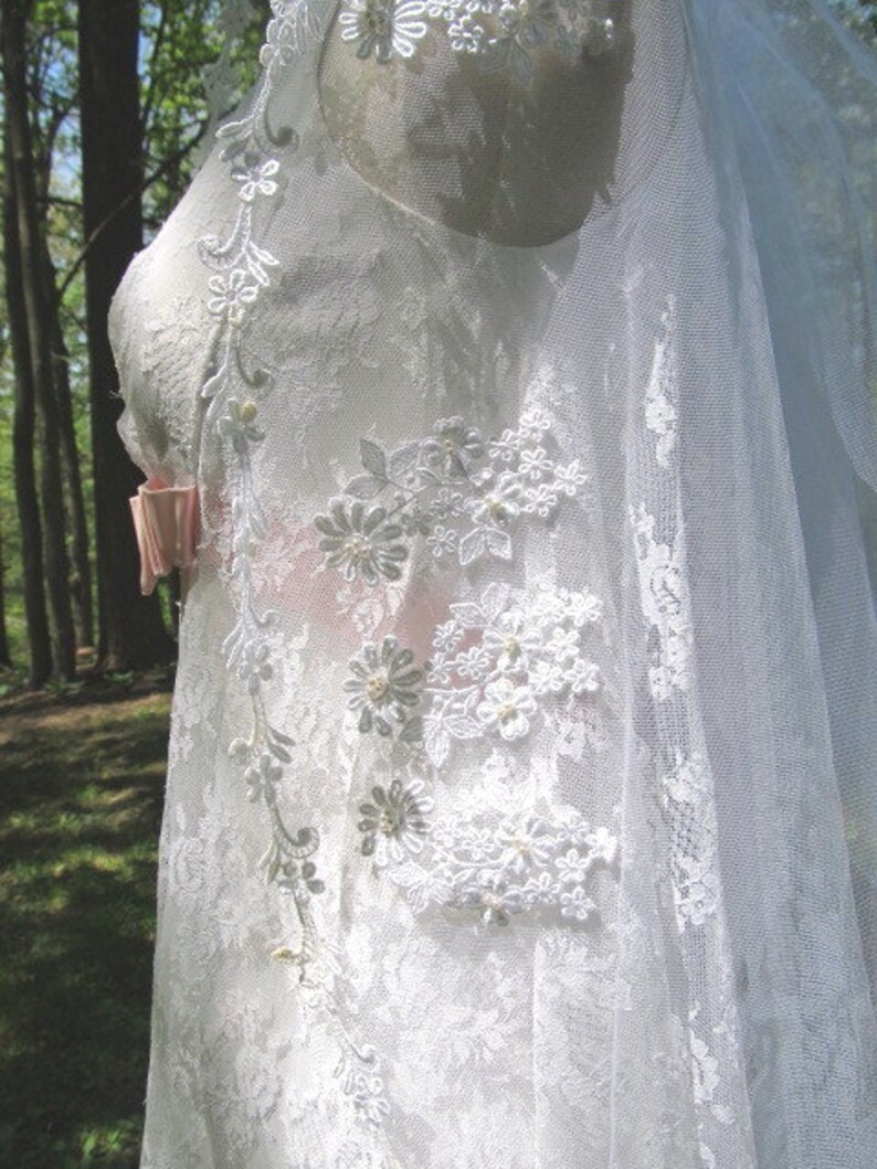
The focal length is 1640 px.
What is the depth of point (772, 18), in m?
0.677
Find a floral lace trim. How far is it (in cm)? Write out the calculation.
Position in the image: (444, 496)
Edges: (320, 540), (576, 458)
Size in pixels = sqrt((576 - 320)**2 + (540 - 458)**2) = 269 px
Actual size ~ 10.4 cm
Distance from the camera = focal length * actual size / size in pixels = 1640 * 10.4 / 269 = 63.4 cm
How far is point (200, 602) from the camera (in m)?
0.686
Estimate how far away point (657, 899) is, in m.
0.596
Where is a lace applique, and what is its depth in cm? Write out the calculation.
Position in the image: (247, 532)
Edges: (273, 0), (362, 1154)
Size in pixels = sqrt((362 - 273)**2 + (1154 - 0)**2) = 1157 px
Actual size ~ 45.5 cm
Distance from the camera = focal length * actual size / size in pixels = 1640 * 45.5 / 1157 = 64.5 cm
